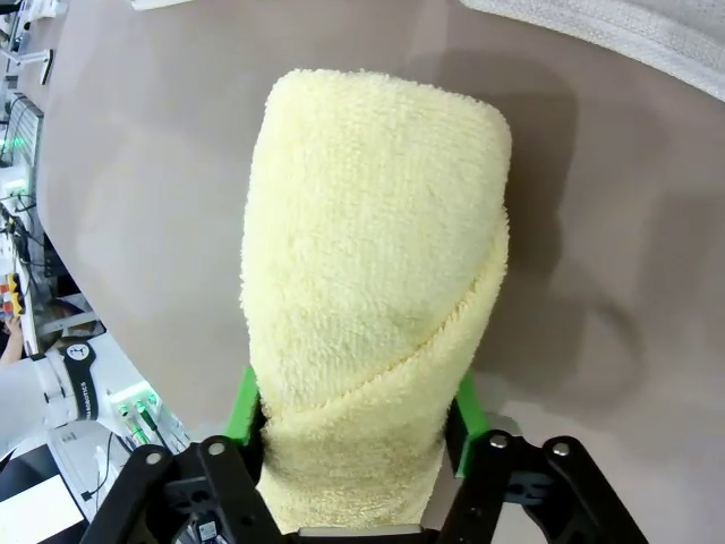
- Compute the depth of pixel column 182, row 19 in camera coordinates. Tell me briefly.
- About 22.9 cm from the camera.
- Roughly how far is pixel column 616, row 460 from the pale yellow towel seen at column 374, row 296 in the actual scene? Tell me briefly.
- It comes to 12.0 cm.
- distance pixel column 223, row 227 and pixel column 257, row 223
Tell me briefly.
- Looks like 13.1 cm.
